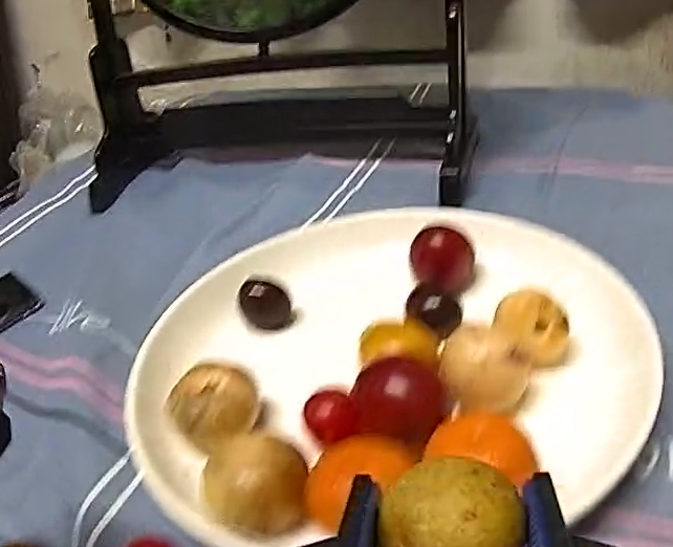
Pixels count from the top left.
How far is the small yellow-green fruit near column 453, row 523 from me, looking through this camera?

About 9.9 centimeters.

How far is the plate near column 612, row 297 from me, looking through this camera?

About 30.5 centimeters.

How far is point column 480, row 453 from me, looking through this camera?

About 22.2 centimeters.

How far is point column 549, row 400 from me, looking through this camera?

About 28.5 centimeters.

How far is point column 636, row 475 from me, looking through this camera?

About 23.9 centimeters.

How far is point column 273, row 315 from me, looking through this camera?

About 35.9 centimeters.

